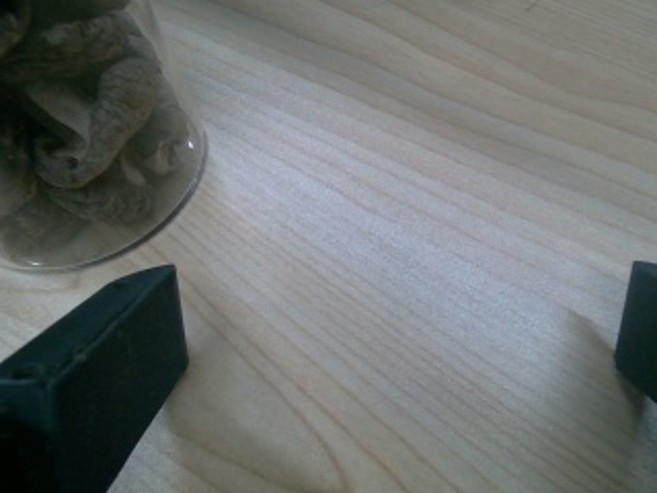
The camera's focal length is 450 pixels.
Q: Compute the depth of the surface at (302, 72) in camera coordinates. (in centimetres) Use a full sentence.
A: The surface at (302, 72) has a depth from the camera of 15.1 centimetres.
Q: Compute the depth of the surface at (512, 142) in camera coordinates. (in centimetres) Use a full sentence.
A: The surface at (512, 142) has a depth from the camera of 13.2 centimetres.
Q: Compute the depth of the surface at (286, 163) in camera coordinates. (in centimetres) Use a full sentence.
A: The surface at (286, 163) has a depth from the camera of 13.3 centimetres.
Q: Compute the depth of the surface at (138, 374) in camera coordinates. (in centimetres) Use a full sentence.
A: The surface at (138, 374) has a depth from the camera of 7.0 centimetres.
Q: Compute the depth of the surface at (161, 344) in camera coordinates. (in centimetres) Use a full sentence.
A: The surface at (161, 344) has a depth from the camera of 7.7 centimetres.
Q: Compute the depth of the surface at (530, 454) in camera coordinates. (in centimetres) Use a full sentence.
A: The surface at (530, 454) has a depth from the camera of 9.3 centimetres.
